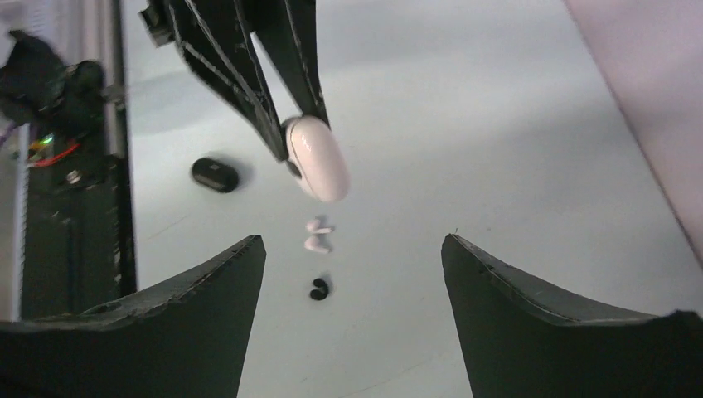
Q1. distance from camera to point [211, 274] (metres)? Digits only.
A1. 0.096

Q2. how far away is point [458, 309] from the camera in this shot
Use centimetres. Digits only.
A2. 12.5

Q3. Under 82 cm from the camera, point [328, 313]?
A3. Yep

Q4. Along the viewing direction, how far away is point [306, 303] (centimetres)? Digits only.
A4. 44.0

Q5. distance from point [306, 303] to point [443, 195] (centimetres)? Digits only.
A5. 22.8

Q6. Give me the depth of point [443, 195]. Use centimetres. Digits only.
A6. 48.1

